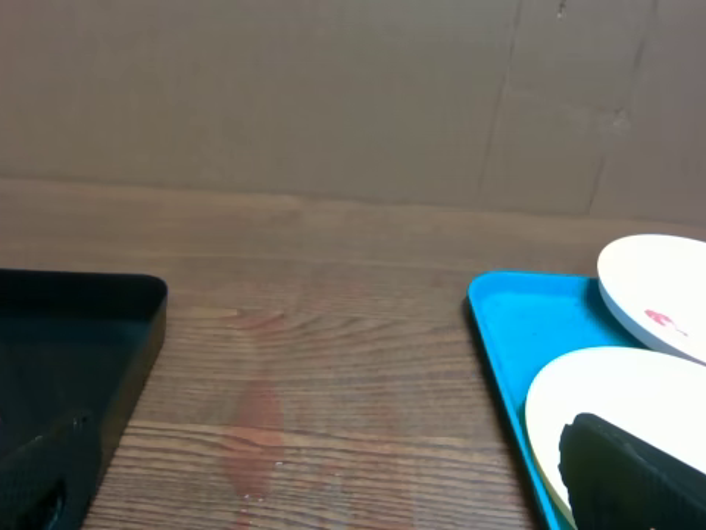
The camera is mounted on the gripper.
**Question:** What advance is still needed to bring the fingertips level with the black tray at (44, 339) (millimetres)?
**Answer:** 222 mm

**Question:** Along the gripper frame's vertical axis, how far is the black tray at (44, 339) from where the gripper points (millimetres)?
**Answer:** down: 132 mm

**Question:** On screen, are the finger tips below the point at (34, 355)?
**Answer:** yes

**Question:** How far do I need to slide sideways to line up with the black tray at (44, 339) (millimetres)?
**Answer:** left: 213 mm

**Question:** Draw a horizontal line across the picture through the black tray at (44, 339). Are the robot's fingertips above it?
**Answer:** no

